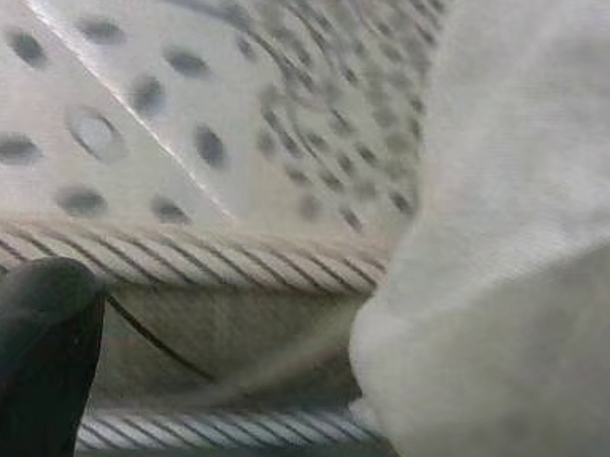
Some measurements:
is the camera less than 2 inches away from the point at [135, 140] No
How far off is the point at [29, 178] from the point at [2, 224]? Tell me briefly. ~0.4 inches
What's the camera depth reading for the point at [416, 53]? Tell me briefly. Estimated at 6.3 inches.
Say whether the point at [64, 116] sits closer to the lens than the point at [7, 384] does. No
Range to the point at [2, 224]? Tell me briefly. I'd say 4.9 inches.
